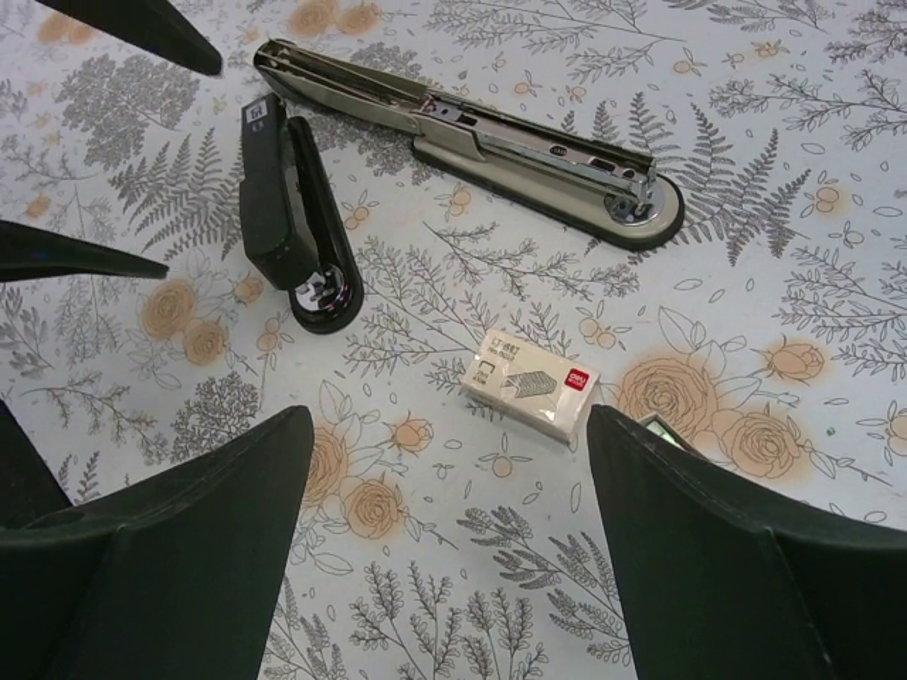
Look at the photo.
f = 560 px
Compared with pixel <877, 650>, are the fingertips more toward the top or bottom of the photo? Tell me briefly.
The fingertips are closer to the top edge than pixel <877, 650>.

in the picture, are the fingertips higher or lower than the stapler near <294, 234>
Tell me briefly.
The fingertips are lower in the picture.

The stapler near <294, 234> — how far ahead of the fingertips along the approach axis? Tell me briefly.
Something like 4.6 inches.

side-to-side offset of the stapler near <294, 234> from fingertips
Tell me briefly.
2.8 inches left, more or less.

